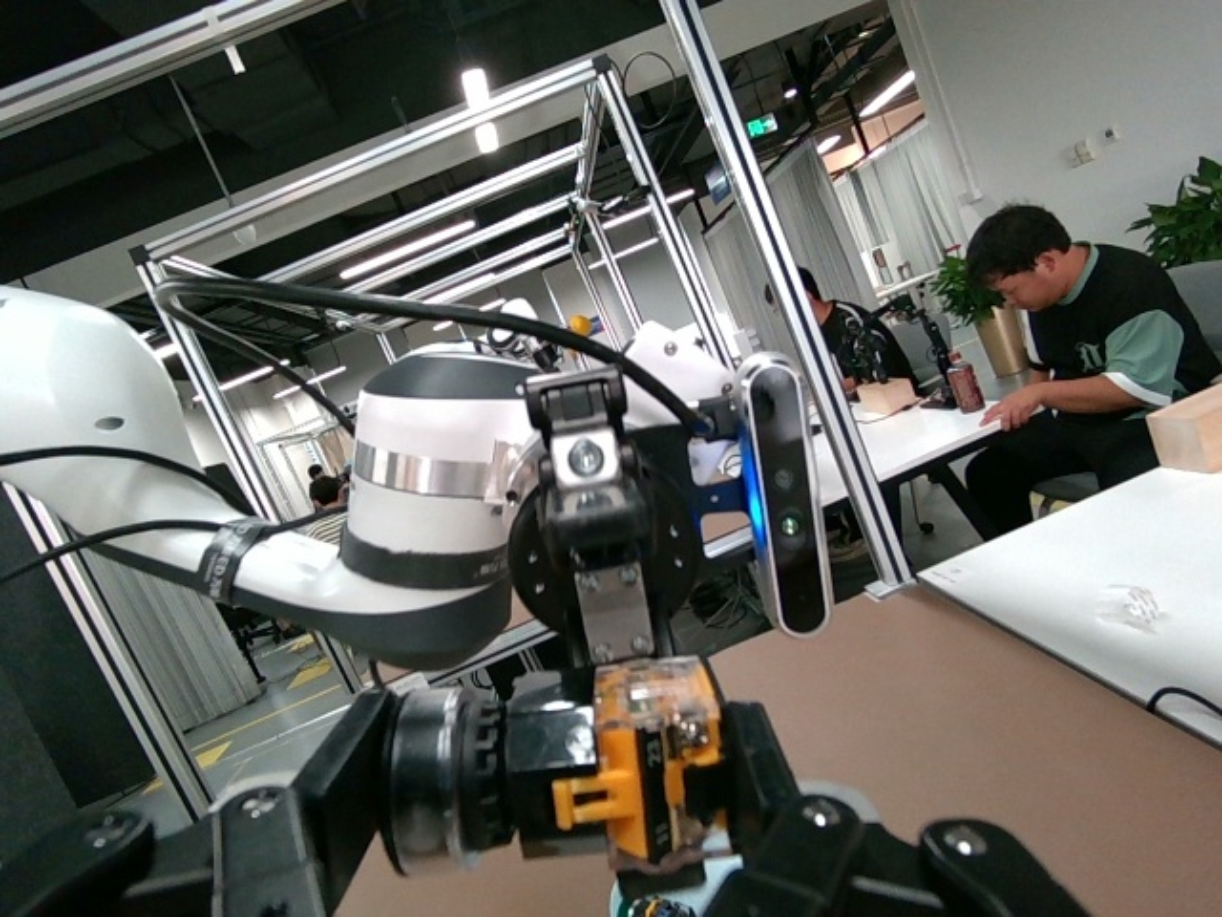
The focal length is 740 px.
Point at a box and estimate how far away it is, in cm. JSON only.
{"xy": [1186, 430], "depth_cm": 116.1}
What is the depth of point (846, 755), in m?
0.836
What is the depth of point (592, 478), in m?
0.213
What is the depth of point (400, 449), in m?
0.325
